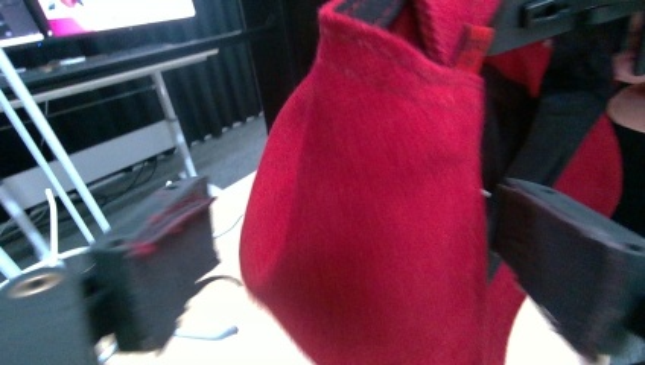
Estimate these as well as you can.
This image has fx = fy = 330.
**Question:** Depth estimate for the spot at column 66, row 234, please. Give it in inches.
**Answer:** 63.7 in

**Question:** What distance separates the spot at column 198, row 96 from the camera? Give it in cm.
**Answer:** 229.0 cm

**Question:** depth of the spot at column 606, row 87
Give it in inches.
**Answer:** 5.1 in

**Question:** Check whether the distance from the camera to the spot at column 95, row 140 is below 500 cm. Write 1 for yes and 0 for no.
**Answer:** 1

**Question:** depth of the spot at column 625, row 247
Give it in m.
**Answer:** 0.069 m

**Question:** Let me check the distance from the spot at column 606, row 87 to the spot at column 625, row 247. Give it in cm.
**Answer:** 9.5 cm

